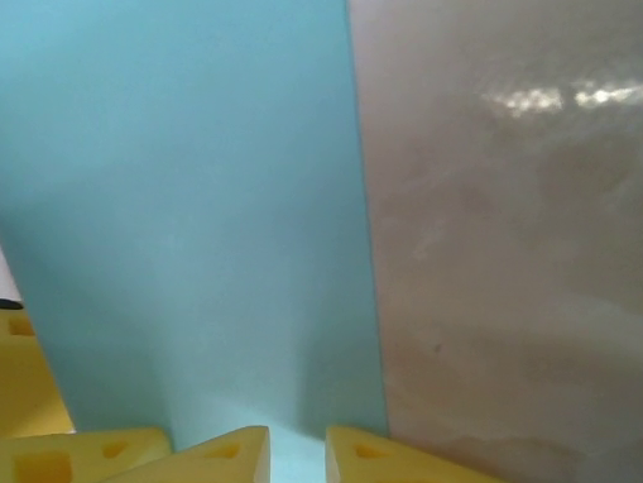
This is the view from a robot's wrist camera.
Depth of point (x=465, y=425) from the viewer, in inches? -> Depth: 3.0 in.
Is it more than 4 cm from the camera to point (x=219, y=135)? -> yes
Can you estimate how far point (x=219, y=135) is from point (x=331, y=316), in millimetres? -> About 34 mm, straight-line.
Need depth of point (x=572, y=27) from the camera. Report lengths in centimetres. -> Maybe 5.3 cm.
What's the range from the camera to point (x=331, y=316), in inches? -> That's 3.2 in.
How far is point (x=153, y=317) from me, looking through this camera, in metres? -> 0.093 m from the camera.
